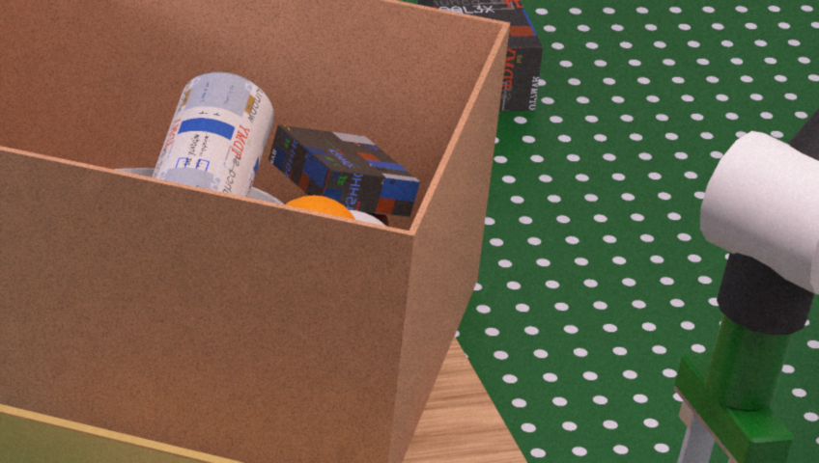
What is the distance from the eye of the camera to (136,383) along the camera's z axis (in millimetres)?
2264

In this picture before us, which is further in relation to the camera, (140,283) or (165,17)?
(165,17)

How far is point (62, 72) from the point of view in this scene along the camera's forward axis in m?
2.507

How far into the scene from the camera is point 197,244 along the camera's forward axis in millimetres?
2196

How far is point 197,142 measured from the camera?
7.491 feet

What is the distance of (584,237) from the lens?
2.587 meters

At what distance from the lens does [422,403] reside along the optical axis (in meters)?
2.359

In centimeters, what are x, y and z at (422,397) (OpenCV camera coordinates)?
(0.9, 11.6, 235.3)

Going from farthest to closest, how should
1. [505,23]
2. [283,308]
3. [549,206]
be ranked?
[549,206]
[505,23]
[283,308]

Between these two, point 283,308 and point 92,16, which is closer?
point 283,308

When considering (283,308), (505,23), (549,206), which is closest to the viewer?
(283,308)

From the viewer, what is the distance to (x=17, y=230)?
7.293ft

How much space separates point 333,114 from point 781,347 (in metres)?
0.507

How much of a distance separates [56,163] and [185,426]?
209 millimetres

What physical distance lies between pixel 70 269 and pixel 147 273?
0.053 m

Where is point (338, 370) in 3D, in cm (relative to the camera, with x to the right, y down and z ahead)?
(-4.6, 9.1, 222.1)

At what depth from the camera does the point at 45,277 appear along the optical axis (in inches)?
88.07

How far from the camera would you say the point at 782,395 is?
2432 millimetres

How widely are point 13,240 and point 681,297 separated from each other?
21.82 inches

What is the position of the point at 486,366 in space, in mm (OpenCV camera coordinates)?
(55, 96, 2428)

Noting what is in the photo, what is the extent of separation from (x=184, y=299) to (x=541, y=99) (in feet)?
2.017

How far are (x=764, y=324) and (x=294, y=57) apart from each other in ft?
1.731

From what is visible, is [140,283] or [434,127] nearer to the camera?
[140,283]
